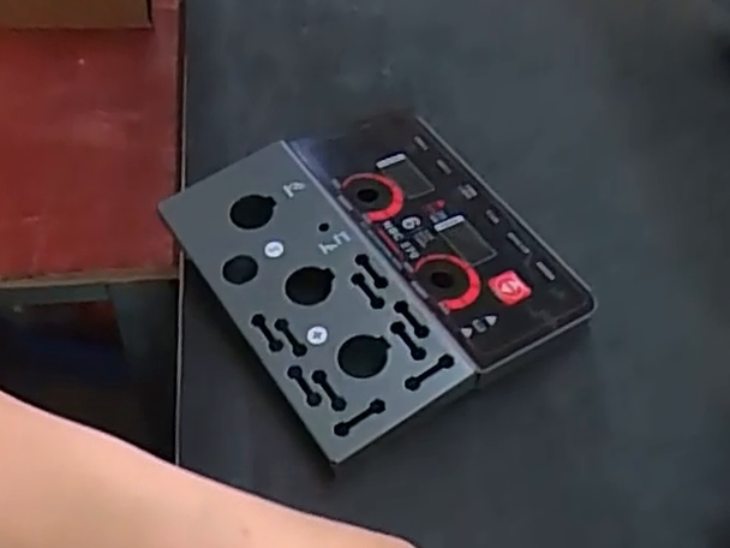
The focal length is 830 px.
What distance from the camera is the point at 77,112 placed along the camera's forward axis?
1.748 feet

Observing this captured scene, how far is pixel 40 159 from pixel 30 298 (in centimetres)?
8.9

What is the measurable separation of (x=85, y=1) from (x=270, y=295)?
0.31 meters

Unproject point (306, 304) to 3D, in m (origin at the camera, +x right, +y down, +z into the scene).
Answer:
(-0.025, 0.013, 0.362)

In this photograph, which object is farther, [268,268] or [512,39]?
[512,39]

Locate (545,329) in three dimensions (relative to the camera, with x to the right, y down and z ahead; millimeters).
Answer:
(80, 25, 365)

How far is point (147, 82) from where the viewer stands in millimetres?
537

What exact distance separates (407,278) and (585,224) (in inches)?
4.57

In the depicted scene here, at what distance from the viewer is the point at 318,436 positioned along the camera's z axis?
329 mm

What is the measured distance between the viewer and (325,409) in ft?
1.09

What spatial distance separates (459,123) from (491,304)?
0.14 m

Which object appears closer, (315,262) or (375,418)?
(375,418)

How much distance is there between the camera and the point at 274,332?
355 millimetres

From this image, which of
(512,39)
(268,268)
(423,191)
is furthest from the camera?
(512,39)

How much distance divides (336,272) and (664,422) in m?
0.16

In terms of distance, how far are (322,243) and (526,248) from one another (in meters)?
0.10

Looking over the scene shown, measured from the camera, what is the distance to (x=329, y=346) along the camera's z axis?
13.74 inches

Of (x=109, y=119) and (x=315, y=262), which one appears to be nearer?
(x=315, y=262)

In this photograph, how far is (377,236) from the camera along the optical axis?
1.268ft

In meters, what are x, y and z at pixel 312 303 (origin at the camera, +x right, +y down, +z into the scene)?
(-0.023, 0.013, 0.361)

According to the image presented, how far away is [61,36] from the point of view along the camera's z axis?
1.829 ft

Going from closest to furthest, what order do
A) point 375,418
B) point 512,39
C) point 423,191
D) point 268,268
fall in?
1. point 375,418
2. point 268,268
3. point 423,191
4. point 512,39

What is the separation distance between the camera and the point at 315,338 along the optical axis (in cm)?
35.2
